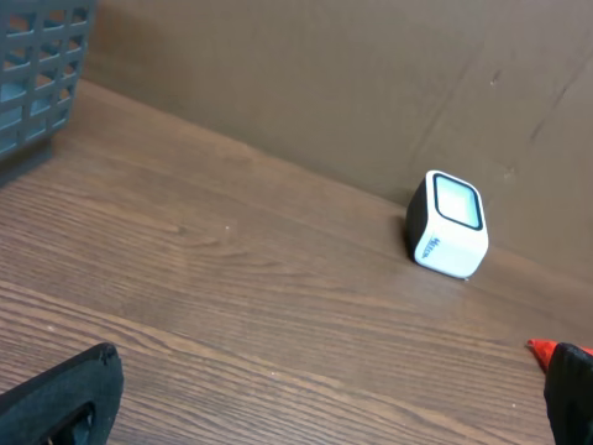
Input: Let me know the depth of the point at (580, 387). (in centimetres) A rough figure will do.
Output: 7 centimetres
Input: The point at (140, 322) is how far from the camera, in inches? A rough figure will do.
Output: 11 inches
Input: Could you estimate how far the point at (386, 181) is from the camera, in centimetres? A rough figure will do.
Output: 63 centimetres
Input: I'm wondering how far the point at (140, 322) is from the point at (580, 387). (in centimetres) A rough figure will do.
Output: 27 centimetres
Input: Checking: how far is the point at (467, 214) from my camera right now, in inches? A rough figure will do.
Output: 20 inches
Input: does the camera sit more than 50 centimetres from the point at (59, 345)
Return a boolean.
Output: False
